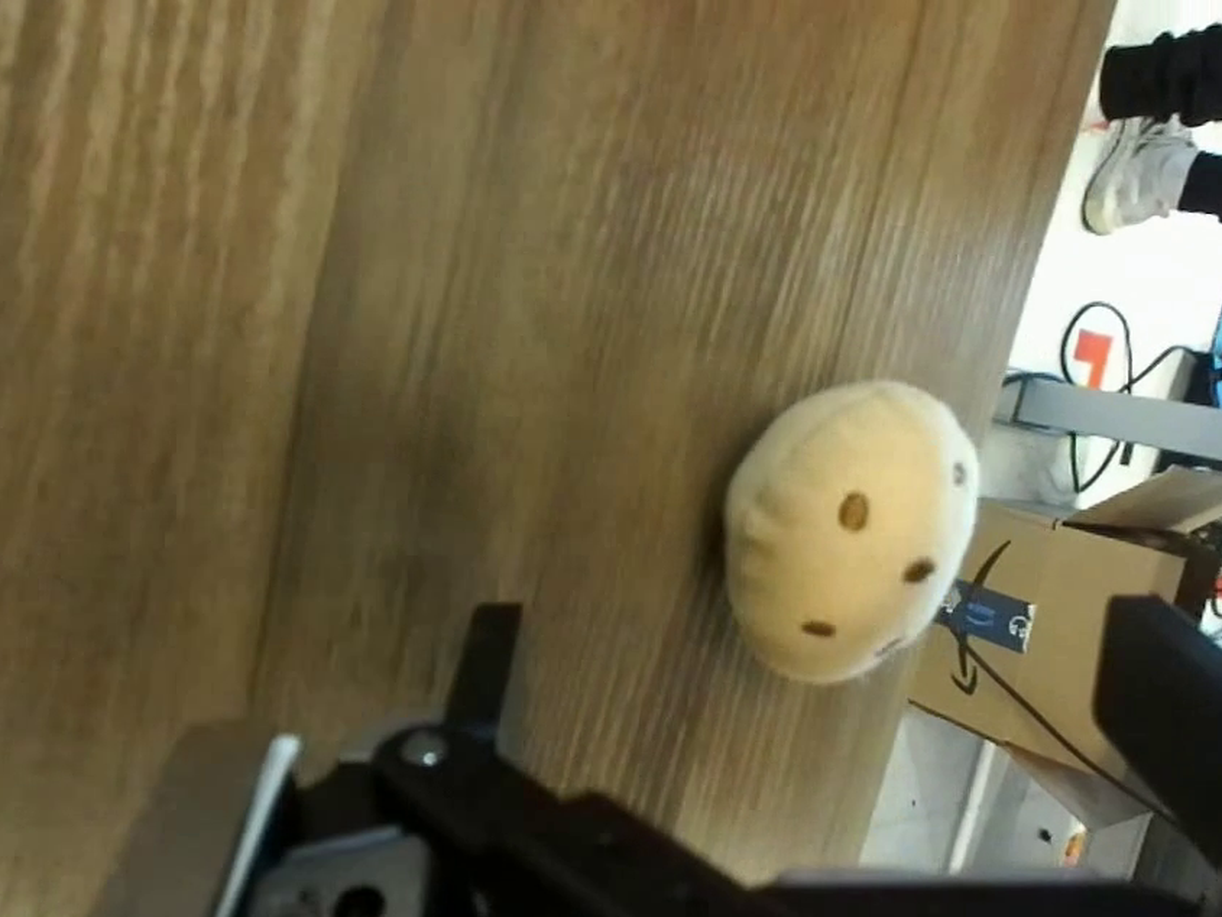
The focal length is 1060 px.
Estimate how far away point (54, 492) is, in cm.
12.6
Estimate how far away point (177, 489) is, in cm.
13.5
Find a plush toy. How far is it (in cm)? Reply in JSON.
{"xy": [853, 486], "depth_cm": 16.6}
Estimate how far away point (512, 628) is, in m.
0.146
